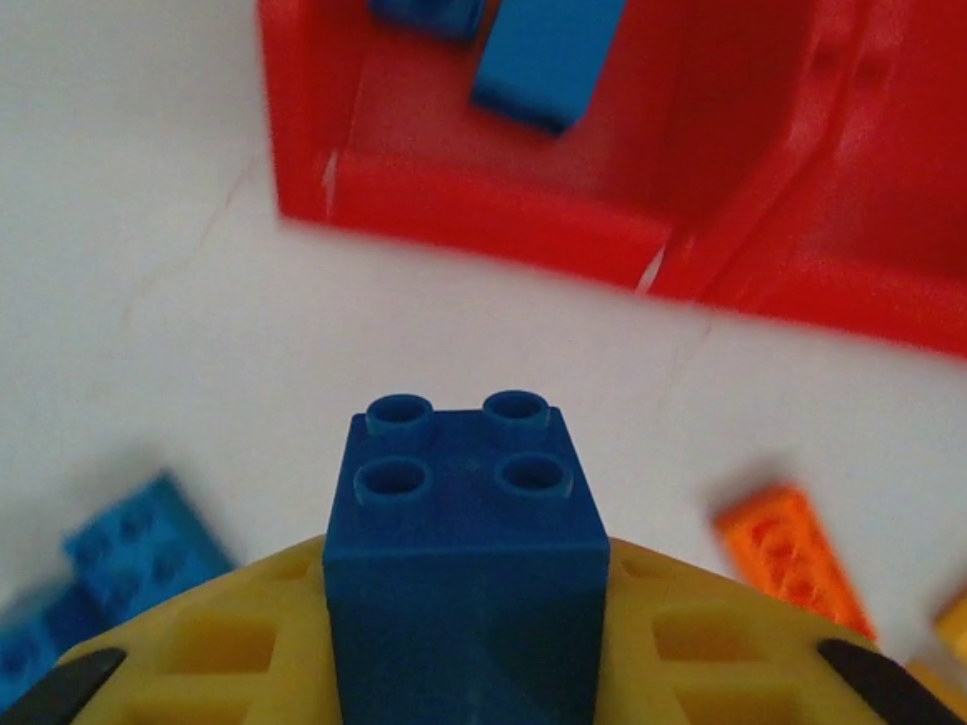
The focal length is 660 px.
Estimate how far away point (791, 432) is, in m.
0.227
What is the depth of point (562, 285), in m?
0.216
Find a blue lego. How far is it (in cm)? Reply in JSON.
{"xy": [467, 550], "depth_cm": 6.8}
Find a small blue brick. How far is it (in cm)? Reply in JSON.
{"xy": [145, 550], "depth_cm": 19.7}
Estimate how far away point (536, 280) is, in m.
0.216
